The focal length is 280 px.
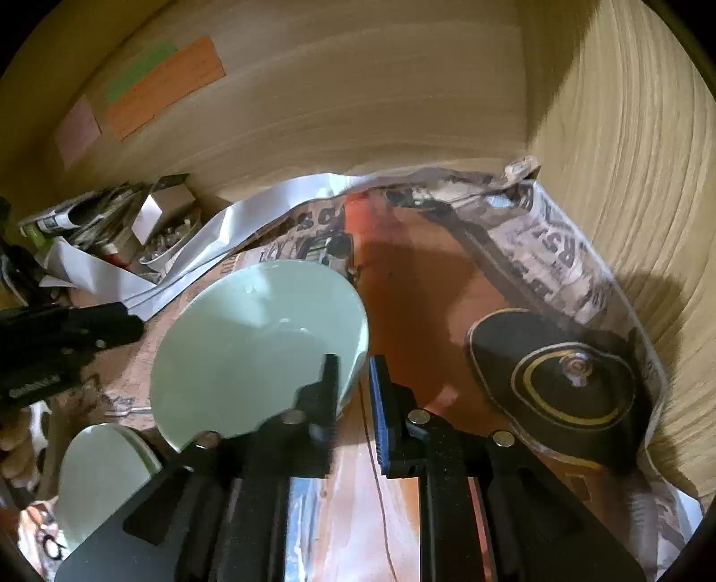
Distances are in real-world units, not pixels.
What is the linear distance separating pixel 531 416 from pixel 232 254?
0.32 metres

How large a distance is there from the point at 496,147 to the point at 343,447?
320 mm

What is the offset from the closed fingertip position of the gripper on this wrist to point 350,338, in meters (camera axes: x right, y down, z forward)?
(-0.001, -0.013, 0.028)

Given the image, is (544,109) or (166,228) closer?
(544,109)

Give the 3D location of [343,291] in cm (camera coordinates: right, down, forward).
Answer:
(-0.4, -0.3, 16.4)

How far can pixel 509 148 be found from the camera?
0.792ft

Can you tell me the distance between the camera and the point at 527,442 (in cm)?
11.1

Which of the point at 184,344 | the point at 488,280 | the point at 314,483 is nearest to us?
the point at 314,483

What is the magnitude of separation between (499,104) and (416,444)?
31.1 centimetres

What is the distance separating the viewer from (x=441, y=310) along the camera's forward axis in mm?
192

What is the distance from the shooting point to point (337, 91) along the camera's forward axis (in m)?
0.23

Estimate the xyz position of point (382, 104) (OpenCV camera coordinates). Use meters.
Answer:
(0.033, -0.197, 0.232)

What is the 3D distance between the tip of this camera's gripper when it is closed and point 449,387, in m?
0.07

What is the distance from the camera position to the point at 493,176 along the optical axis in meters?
0.26

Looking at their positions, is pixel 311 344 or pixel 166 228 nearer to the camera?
pixel 311 344

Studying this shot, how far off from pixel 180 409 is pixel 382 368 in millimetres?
136

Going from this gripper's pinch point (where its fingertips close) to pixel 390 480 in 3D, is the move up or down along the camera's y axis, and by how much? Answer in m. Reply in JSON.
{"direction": "down", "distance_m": 0.060}

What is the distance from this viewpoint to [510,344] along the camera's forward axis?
0.521 ft

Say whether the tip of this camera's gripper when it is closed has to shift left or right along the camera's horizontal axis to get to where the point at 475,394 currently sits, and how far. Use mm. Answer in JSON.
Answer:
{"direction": "right", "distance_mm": 72}

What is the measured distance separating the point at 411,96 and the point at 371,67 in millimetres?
50

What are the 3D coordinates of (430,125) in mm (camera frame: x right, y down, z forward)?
(85, -181, 243)

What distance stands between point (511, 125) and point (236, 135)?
0.31m

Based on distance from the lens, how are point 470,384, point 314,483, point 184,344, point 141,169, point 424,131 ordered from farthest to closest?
1. point 141,169
2. point 424,131
3. point 184,344
4. point 470,384
5. point 314,483

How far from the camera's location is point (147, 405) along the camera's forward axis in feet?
0.60

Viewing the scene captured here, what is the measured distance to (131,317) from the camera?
14.4 cm

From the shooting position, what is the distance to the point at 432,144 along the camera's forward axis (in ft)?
0.85
